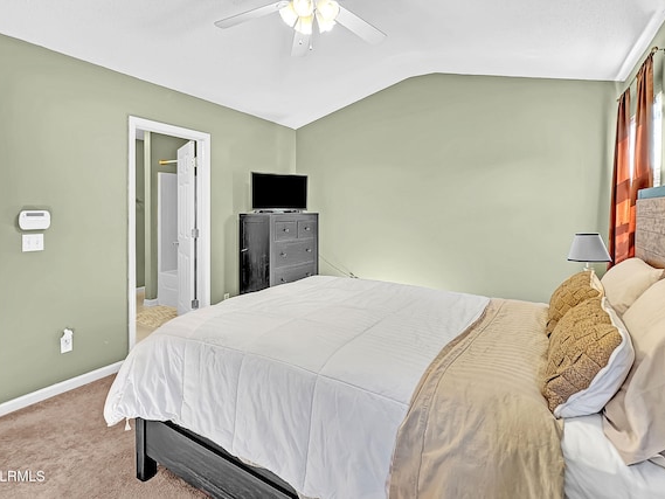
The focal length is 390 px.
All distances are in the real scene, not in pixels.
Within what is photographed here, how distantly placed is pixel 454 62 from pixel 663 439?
3.52 metres

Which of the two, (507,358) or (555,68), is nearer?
(507,358)

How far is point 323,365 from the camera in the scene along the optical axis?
139cm

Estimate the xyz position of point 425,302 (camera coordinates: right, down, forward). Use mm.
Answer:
(581, 328, 2413)

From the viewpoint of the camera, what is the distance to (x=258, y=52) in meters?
3.17

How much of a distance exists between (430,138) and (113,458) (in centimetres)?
392

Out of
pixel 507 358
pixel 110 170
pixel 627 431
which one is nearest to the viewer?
pixel 627 431

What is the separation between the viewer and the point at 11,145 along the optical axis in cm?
242

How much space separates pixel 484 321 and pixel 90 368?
287 centimetres

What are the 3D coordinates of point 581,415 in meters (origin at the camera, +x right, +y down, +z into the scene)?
(0.72, 0.48, 1.13)

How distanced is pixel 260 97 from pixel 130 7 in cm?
167

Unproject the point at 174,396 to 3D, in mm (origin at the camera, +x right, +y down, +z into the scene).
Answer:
(-677, 631, 1642)

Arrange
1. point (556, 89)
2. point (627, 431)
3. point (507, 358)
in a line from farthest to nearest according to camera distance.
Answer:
point (556, 89) → point (507, 358) → point (627, 431)

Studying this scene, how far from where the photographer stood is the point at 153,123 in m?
3.29

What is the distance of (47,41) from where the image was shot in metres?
2.51

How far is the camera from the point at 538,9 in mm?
2511

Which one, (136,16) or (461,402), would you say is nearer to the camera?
(461,402)

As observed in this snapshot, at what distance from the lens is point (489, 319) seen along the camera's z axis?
206 cm

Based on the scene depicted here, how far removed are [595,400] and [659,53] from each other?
245cm

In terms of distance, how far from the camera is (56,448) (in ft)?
6.87

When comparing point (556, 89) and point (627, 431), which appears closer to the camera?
point (627, 431)

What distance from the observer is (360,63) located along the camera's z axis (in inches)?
143

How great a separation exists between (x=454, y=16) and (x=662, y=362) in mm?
2631
